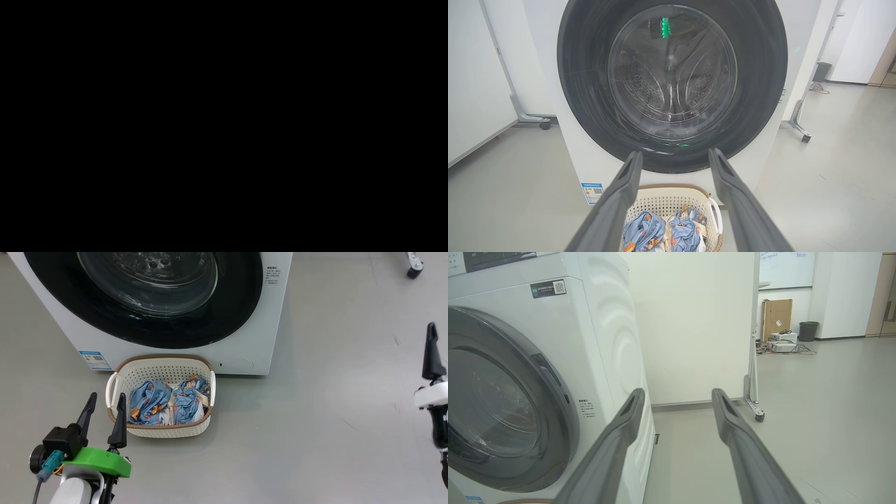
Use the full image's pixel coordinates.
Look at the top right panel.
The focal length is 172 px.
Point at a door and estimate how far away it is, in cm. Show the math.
Location: (588, 88)
Endpoints: (562, 86), (783, 86)
Size in pixels = 783 − 562 = 221 px
Real size ≈ 46.8 cm
Depth = focal length × real size ÷ size in pixels = 172 × 46.8 ÷ 221 = 36.4 cm
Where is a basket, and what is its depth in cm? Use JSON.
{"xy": [658, 203], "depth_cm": 56.0}
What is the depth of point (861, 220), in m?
0.601
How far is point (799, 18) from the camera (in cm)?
33.6
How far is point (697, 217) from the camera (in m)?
0.530
